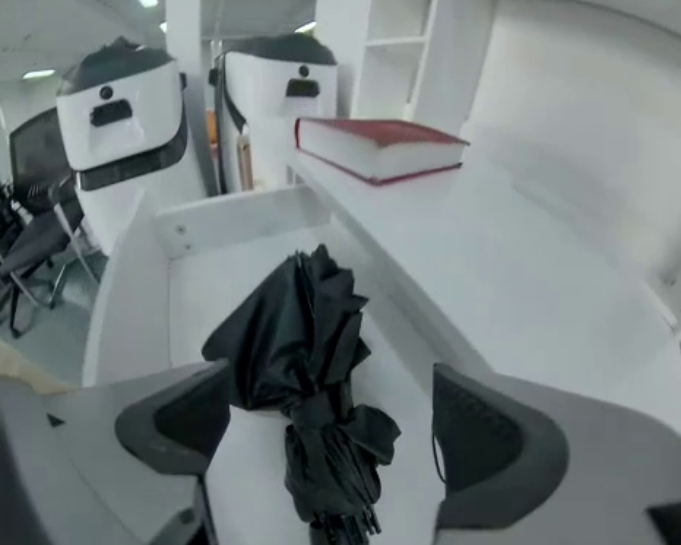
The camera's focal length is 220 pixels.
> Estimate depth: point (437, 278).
Depth: 159 millimeters.
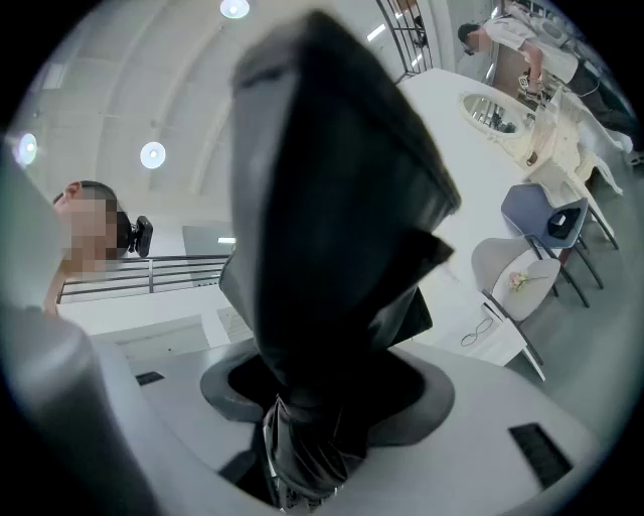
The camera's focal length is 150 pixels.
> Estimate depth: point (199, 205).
Depth: 3594 millimeters.
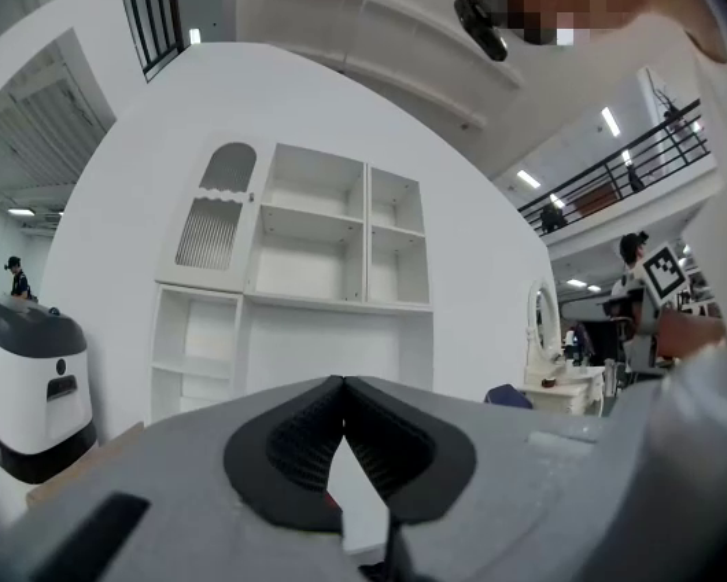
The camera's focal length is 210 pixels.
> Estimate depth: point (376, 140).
Depth: 1236 millimeters.
